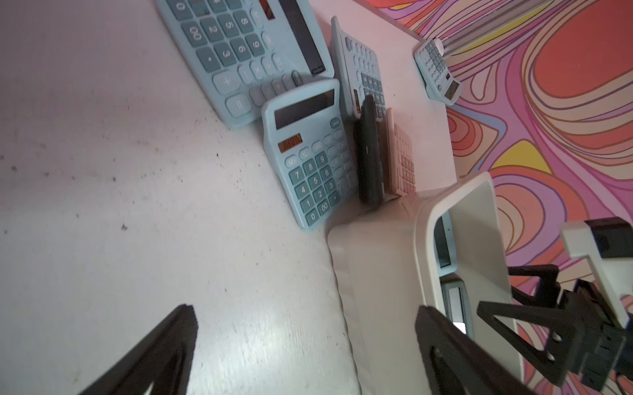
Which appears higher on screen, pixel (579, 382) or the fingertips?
the fingertips
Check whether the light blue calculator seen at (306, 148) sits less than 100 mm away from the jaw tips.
no
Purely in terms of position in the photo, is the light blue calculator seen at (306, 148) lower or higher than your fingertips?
higher
